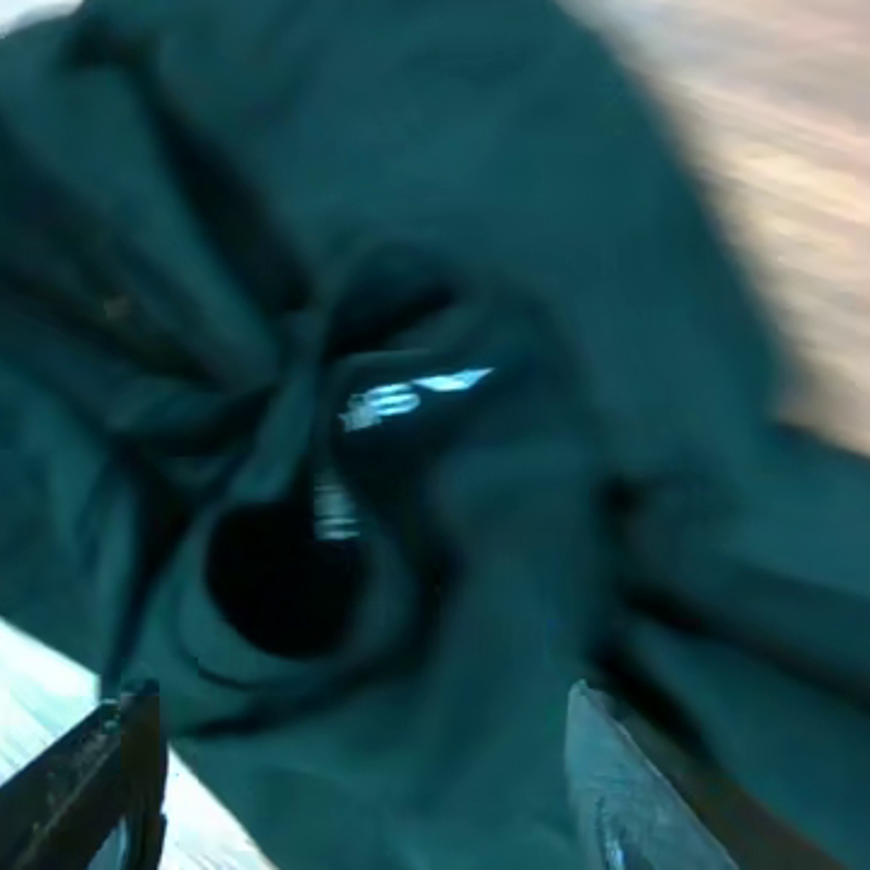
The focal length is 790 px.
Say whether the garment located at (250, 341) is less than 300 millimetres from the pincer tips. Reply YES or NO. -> YES
